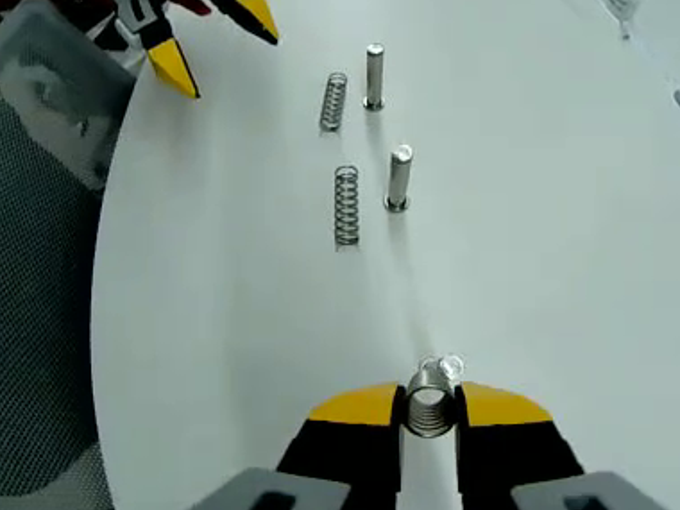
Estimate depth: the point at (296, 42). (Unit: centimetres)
31.7 centimetres

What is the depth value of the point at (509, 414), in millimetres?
83 millimetres

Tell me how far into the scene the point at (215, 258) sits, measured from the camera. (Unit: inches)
9.7 inches

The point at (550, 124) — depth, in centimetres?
26.4 centimetres

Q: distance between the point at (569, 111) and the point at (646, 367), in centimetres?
22.6 centimetres

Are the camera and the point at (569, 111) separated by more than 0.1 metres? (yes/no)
yes

